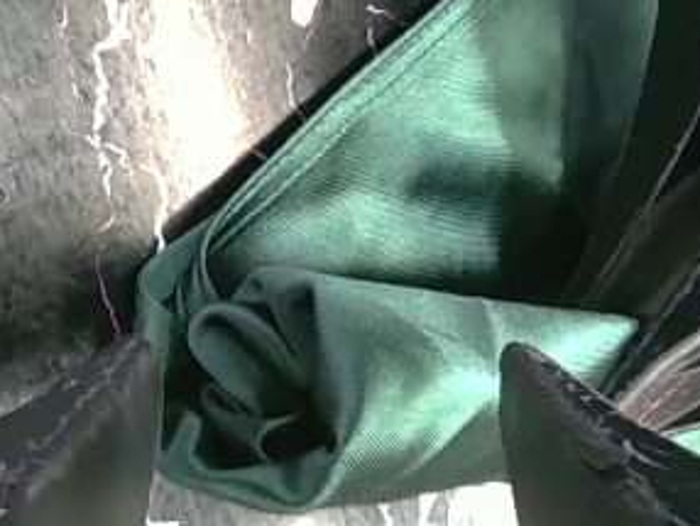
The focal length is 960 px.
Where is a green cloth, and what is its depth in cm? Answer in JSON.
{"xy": [331, 321], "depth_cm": 17.1}
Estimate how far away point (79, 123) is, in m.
0.159
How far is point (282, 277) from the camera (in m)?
0.177
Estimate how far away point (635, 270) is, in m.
0.220
